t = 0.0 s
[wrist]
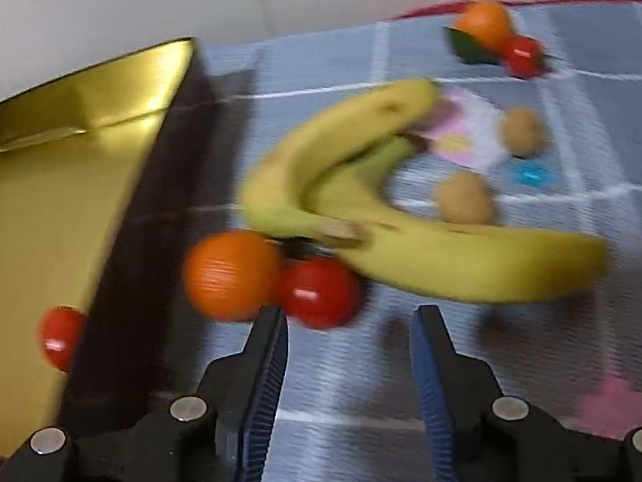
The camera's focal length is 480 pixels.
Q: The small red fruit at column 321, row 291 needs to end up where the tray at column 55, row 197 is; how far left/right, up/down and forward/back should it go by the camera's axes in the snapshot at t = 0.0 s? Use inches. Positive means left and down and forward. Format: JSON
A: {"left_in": 7.8, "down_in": -1.3, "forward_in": 4.6}
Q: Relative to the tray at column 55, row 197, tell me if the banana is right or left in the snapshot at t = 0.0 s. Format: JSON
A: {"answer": "right"}
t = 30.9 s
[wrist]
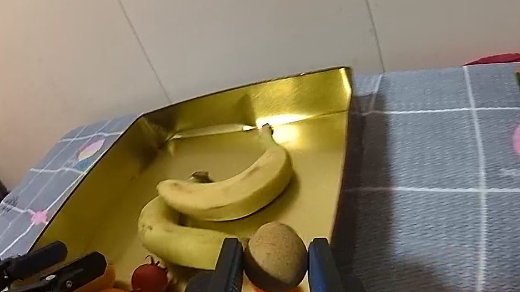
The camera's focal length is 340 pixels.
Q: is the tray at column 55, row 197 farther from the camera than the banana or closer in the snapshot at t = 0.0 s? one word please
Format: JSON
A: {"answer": "farther"}
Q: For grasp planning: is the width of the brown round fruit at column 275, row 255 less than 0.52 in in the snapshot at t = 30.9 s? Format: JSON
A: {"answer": false}
